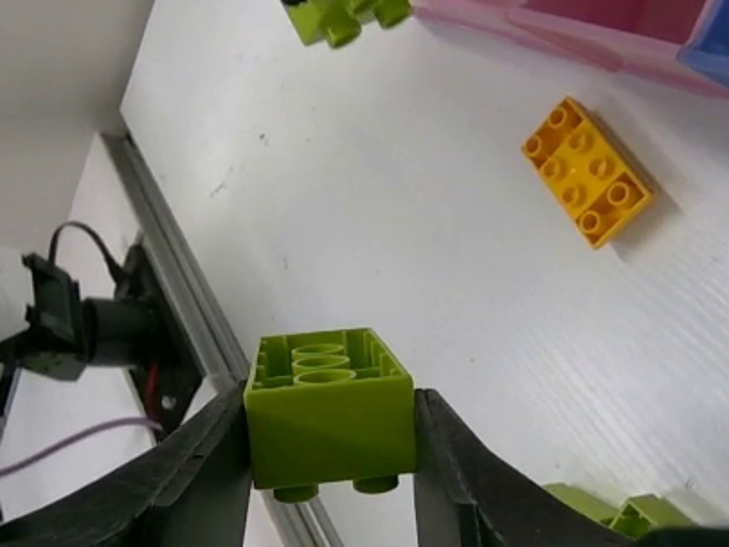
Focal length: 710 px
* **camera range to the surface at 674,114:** 29 centimeters.
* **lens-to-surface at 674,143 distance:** 29 centimeters.
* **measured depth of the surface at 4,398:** 111 centimeters.
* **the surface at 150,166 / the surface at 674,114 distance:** 54 centimeters.
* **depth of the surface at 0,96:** 74 centimeters.
